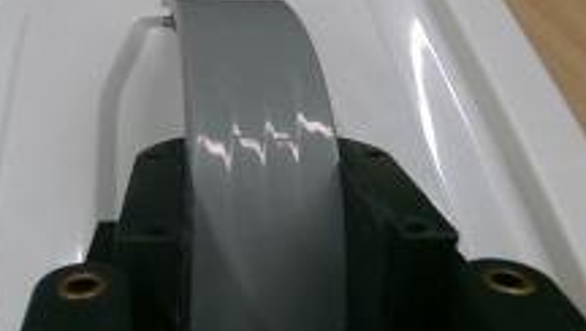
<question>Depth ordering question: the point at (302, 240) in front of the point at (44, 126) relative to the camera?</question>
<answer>Yes.</answer>
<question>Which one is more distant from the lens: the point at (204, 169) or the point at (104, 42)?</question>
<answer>The point at (104, 42).</answer>
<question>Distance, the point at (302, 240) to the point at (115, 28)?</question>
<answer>About 189 millimeters.</answer>
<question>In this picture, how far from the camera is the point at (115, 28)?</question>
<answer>About 248 millimeters.</answer>
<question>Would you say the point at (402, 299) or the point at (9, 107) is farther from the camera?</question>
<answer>The point at (9, 107).</answer>
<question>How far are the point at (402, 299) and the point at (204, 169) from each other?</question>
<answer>About 35 millimeters.</answer>
